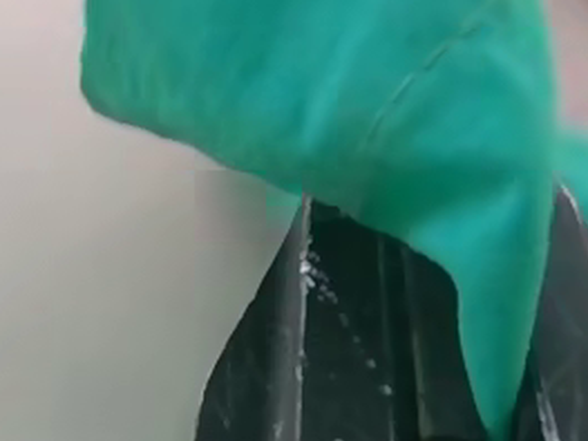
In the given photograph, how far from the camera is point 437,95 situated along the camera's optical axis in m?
0.06

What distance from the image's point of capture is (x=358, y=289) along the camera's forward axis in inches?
2.51

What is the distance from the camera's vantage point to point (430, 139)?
0.06 meters

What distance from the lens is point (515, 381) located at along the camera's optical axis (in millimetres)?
61

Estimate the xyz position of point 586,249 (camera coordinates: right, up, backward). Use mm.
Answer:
(22, -2, -65)

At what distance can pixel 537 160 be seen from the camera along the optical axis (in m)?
0.06

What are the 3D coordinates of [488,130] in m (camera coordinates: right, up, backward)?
(0.014, 0.006, -0.062)

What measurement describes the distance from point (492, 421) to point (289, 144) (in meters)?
0.03

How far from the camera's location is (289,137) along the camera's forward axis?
0.07 metres

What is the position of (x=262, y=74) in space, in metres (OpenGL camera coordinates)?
(-0.002, 0.012, -0.072)

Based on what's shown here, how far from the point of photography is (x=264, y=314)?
0.07 m

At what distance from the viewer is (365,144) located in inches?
2.55

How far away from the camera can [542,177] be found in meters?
0.06
